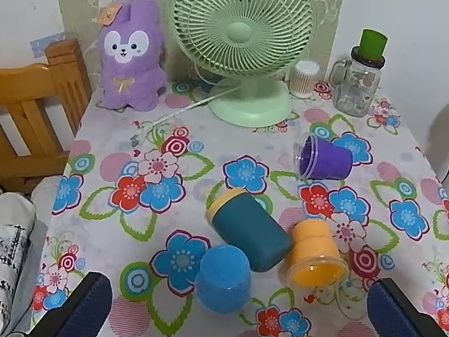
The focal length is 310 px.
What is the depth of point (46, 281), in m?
0.364
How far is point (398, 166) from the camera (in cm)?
54.4
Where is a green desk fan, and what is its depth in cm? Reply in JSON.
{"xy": [241, 12], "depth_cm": 36.8}
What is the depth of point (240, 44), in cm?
40.9
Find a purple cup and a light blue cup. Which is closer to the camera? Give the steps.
Purple cup: at (319, 159), depth: about 46.0 cm
Light blue cup: at (224, 272), depth: about 31.8 cm
Depths: 31.8 < 46.0
Closer: light blue cup
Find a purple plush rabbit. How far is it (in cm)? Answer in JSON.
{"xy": [133, 77], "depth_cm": 54.3}
